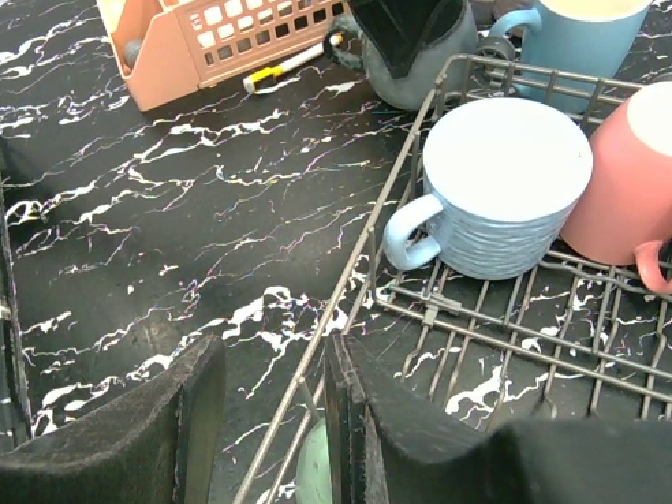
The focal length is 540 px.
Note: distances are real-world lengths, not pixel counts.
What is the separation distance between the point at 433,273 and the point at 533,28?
0.198 m

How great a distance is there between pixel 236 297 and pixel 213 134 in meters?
0.182

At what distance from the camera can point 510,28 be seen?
412 millimetres

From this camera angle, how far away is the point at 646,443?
34 millimetres

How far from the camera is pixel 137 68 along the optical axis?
509 mm

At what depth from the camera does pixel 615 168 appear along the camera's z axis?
1.102ft

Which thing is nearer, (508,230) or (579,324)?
(508,230)

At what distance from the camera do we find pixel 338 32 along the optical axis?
0.533 meters

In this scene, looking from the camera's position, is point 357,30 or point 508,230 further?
point 357,30

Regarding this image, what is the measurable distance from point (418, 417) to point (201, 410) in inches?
2.26

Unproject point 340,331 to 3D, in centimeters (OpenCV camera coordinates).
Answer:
(0.3, 5.8, 39.0)

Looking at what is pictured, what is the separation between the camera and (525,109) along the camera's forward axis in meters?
0.364

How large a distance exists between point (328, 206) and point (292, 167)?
5.7 centimetres

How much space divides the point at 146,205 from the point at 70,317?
119 millimetres

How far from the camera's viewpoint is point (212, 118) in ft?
1.733

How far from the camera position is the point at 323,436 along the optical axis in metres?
0.292

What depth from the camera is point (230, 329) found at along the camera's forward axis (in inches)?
15.82

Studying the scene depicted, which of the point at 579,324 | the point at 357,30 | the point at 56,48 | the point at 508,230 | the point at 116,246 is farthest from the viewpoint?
the point at 56,48

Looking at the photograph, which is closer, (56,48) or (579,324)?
(579,324)

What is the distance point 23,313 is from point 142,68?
9.91 inches

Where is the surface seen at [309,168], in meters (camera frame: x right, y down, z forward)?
(-0.024, -0.073, 0.480)

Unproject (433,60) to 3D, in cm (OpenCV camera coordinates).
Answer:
(7.5, -14.8, 43.2)

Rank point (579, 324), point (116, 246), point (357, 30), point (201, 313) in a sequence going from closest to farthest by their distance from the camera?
point (579, 324) < point (201, 313) < point (116, 246) < point (357, 30)
